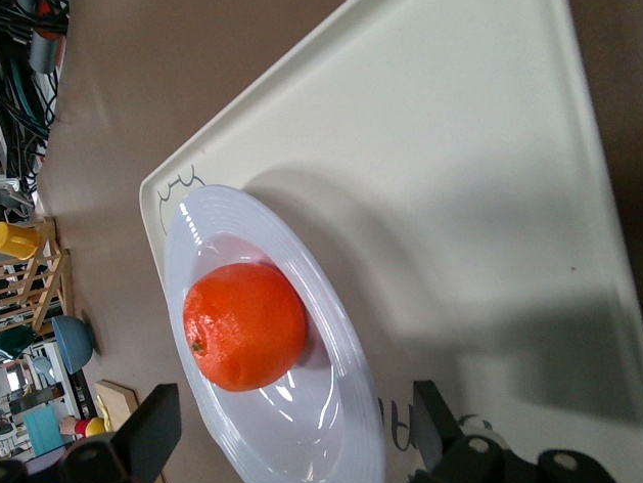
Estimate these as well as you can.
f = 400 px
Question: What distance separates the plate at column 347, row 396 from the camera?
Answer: Roughly 0.179m.

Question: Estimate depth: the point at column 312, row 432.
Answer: Roughly 0.262m.

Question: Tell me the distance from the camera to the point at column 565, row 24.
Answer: Roughly 0.111m.

